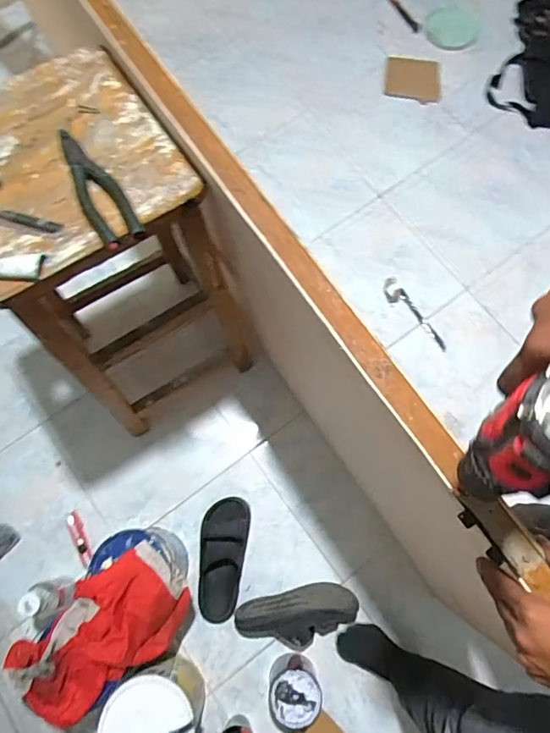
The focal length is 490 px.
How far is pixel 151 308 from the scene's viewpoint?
4.619 feet

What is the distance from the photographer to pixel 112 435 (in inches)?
51.75

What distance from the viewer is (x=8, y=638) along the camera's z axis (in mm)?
1192

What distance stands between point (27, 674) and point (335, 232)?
130.7 centimetres

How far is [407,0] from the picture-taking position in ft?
5.871

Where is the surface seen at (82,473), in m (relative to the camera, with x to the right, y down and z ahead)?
(-0.502, 0.279, 1.282)

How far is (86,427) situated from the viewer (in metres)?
1.312

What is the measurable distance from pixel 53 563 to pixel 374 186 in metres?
1.401

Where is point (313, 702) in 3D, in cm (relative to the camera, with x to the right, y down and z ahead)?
(8.0, 70.0, 102.4)

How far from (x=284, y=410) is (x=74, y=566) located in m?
0.663

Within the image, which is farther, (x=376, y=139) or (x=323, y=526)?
(x=376, y=139)

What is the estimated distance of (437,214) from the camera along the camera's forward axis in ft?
4.955

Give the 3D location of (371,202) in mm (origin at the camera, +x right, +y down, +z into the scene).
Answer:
(297, -506, 1521)

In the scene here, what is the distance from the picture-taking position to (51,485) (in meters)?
1.262

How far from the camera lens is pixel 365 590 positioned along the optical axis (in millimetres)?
1185

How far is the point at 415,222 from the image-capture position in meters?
1.504

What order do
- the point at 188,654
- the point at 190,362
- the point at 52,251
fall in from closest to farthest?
the point at 52,251, the point at 188,654, the point at 190,362

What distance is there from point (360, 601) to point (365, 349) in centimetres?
87.1

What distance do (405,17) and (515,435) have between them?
1975 millimetres

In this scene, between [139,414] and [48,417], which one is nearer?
[139,414]

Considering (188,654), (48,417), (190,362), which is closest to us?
(188,654)

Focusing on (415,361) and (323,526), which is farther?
(415,361)

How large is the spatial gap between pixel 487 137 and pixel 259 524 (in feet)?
4.584
